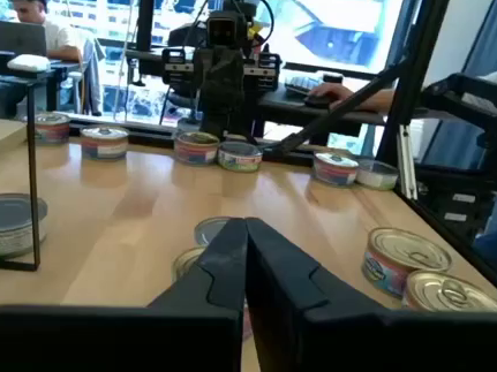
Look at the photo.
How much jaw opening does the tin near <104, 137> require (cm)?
Around 7.9 centimetres

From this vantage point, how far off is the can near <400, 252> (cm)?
Around 39.8 centimetres

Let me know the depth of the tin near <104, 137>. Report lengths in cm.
Around 64.6 centimetres

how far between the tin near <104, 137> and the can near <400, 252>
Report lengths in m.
Around 0.482 metres

